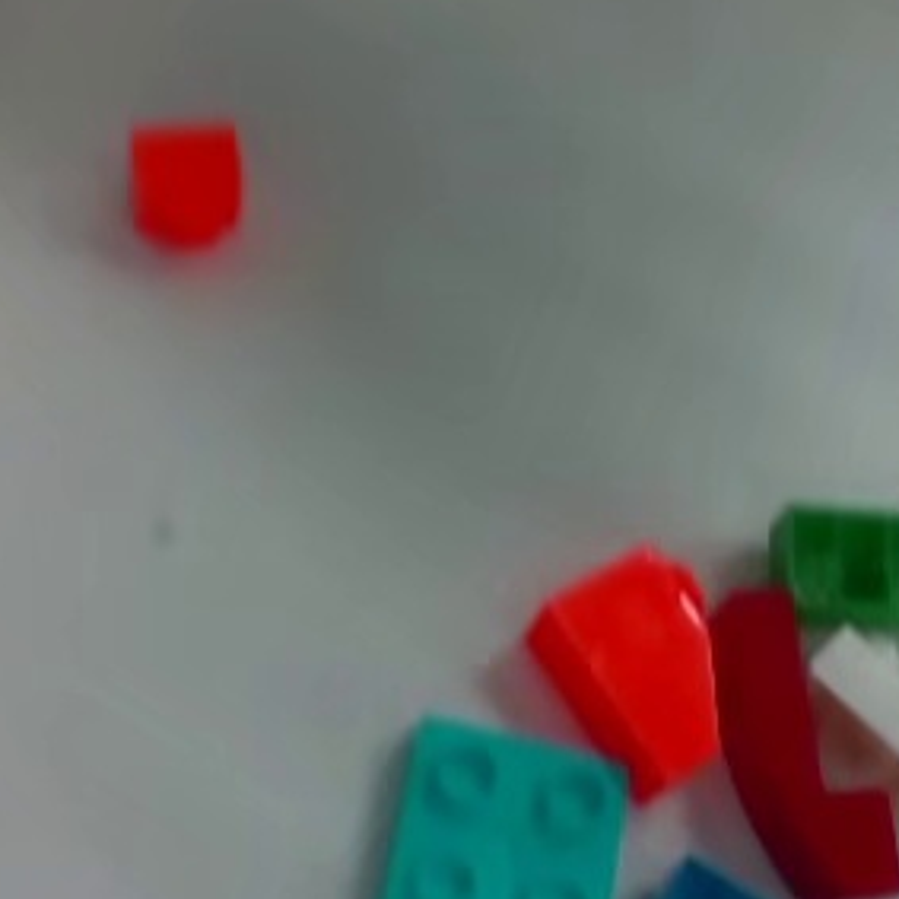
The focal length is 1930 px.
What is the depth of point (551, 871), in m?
0.263
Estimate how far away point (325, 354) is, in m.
0.294
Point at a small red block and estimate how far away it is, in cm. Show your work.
Location: (182, 166)
Opposite edges: (185, 126), (192, 250)
Span in pixels = sqrt((192 - 185)^2 + (250 - 126)^2) = 124 px
Real span ≈ 1.8 cm
Depth = focal length * real span / span in pixels = 1930 * 1.8 / 124 = 28.0 cm
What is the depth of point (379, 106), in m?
0.310
